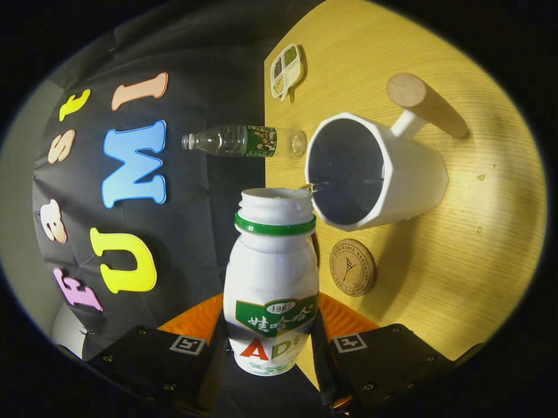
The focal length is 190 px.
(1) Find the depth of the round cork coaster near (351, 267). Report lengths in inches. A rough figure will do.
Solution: 10 inches.
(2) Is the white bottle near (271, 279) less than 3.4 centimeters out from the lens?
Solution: No.
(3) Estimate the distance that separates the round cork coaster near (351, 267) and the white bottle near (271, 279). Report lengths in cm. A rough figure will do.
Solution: 20 centimeters.
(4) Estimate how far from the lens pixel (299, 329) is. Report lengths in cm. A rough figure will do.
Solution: 9 centimeters.
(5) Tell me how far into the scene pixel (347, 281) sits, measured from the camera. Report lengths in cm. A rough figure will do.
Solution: 25 centimeters.
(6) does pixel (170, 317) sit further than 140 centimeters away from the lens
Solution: No.
